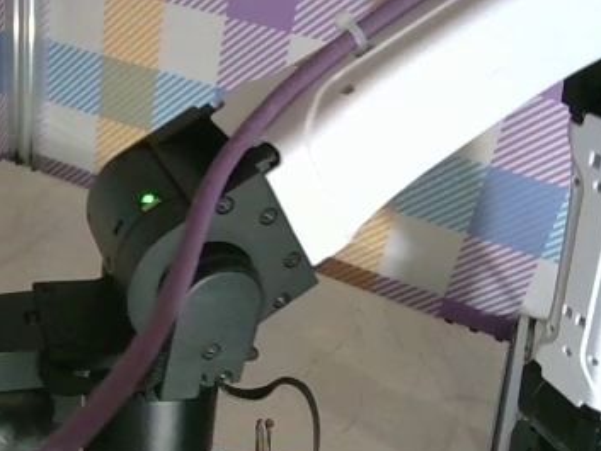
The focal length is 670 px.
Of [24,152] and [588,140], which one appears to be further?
[24,152]

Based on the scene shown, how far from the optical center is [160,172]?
9.54 inches

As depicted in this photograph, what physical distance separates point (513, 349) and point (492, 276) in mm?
102

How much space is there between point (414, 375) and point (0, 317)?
498 millimetres

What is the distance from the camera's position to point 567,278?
0.414 meters

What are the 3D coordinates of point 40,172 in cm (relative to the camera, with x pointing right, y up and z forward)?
(-36.3, 7.3, 91.1)

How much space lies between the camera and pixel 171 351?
8.71 inches

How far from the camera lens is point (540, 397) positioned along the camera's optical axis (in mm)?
470

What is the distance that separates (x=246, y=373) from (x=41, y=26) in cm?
59.0

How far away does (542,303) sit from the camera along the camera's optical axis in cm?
81.1

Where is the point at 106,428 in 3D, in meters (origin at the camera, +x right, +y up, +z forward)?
(-0.076, -0.079, 0.254)

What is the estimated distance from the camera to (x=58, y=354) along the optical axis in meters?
0.224

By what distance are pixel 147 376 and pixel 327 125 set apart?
11.1cm

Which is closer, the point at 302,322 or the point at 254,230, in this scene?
the point at 254,230

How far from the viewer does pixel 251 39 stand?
0.826 m

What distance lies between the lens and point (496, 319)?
83.7 cm

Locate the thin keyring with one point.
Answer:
(264,443)

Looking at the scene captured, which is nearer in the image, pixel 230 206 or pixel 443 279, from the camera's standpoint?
pixel 230 206
